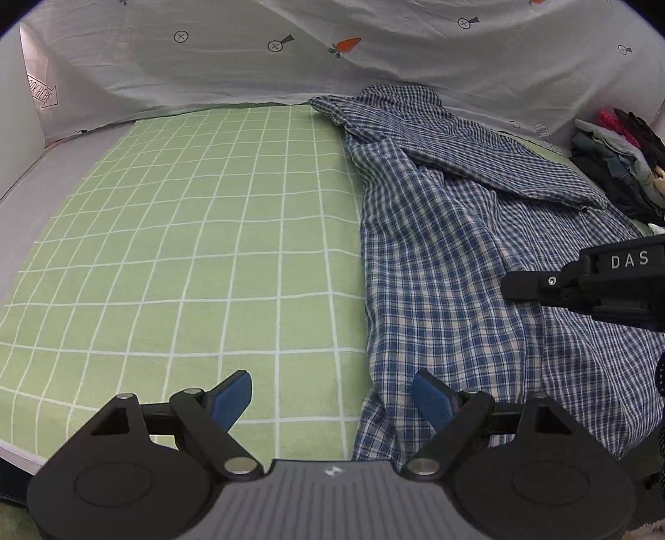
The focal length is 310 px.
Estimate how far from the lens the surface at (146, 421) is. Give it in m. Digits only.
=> 0.081
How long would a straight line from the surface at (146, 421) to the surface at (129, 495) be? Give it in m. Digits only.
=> 0.043
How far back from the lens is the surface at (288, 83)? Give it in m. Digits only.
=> 0.503
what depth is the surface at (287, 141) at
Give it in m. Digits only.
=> 0.393
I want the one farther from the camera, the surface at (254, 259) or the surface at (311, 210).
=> surface at (311, 210)
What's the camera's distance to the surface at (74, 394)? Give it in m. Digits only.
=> 0.162
